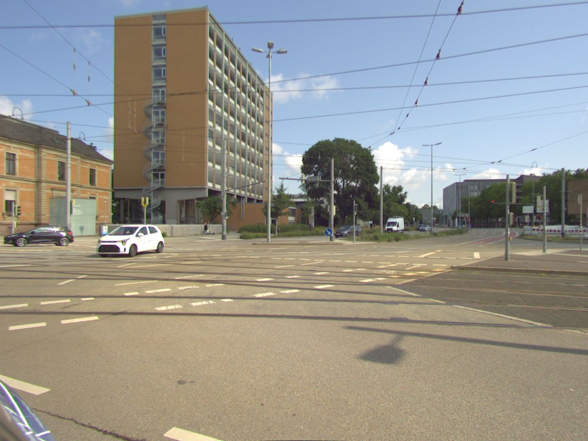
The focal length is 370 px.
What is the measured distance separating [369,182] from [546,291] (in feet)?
208

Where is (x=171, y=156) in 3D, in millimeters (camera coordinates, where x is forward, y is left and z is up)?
(64379, 21215, 10912)

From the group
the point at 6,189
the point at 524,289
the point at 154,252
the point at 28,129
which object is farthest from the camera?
the point at 28,129

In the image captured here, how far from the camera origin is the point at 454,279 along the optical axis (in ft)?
33.1

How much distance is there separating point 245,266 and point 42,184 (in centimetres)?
4277

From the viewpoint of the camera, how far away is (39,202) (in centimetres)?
4484

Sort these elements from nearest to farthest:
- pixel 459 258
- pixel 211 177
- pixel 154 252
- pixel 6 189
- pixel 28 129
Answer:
pixel 459 258 < pixel 154 252 < pixel 6 189 < pixel 28 129 < pixel 211 177

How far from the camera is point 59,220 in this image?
39.4m

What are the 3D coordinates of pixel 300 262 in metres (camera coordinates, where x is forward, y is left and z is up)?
(14.71, -0.26, -1.66)

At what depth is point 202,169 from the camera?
2487 inches

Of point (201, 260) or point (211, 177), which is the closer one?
point (201, 260)

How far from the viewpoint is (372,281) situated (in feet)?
32.8

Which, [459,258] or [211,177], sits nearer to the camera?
[459,258]

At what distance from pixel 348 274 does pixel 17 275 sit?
401 inches

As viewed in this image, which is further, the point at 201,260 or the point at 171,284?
the point at 201,260

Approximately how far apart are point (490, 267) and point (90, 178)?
179ft

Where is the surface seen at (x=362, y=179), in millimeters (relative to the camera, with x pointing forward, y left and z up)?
(75564, -14186, 8316)

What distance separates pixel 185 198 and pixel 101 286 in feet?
186

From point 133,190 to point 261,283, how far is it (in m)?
63.4

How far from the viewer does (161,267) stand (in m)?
13.3

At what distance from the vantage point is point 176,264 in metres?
14.2

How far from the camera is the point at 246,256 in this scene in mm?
17528

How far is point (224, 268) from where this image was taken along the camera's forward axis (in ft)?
42.8
